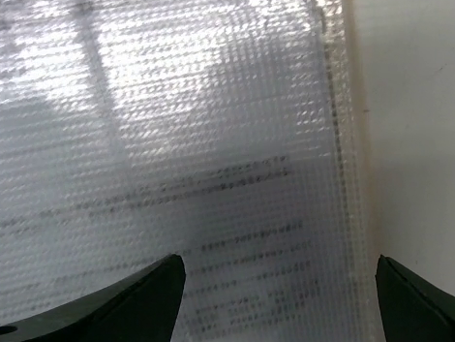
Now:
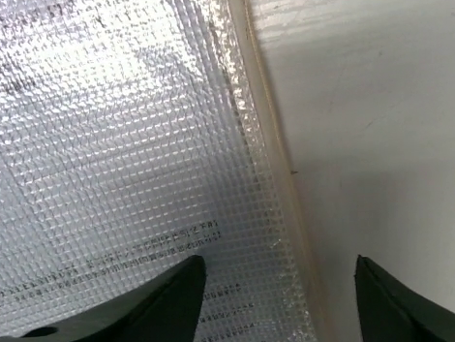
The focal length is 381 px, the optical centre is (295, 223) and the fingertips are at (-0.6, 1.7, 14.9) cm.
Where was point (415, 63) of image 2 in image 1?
out of view
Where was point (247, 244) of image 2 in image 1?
[314, 180]
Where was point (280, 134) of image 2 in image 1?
[359, 71]
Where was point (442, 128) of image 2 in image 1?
out of view
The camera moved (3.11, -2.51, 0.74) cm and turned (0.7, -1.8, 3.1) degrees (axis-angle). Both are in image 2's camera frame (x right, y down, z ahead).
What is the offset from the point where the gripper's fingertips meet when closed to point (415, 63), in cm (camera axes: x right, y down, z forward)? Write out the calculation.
Same point in image 1: out of view, so can't triangulate
Depth by eye ≈ 13.2 cm
Right of the camera = (x - centre x) × depth / focal length = (415 - 295) × 13.2 / 381 = 4.2 cm
Down from the camera = (y - centre y) × depth / focal length = (63 - 223) × 13.2 / 381 = -5.5 cm
From the fingertips = (right, down, depth) - fingertips = (4.2, -5.5, 13.2) - (-0.6, 1.7, 14.9) = (4.8, -7.2, -1.7) cm
Between the fingers? no
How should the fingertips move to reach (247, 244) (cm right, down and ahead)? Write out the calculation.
Same point in image 1: (314, 180)
Lens distortion: small
Corrected for the turn = (314, 180) rotated by (-0.7, 1.8, -3.1) degrees = (324, 183)
Shift in x = 324 - 247 = 77 px
Pixels from centre = 324 - 295 = 29 px
Depth = (focal length × move right - pixels from centre × move ahead) / shift = (381 × 3.11 - 29 × 0.74) / 77 = (1184.91 - 21.46) / 77 = 1163.45 / 77 = 15.1 cm
Right of the camera = (x - centre x) × depth / focal length = (247 - 295) × 15.1 / 381 = -1.9 cm
Down from the camera = (y - centre y) × depth / focal length = (244 - 223) × 15.1 / 381 = 0.8 cm
From the fingertips = (right, down, depth) - fingertips = (-1.9, 0.8, 15.1) - (-0.6, 1.7, 14.9) = (-1.3, -0.9, 0.2) cm
Between the fingers? maybe
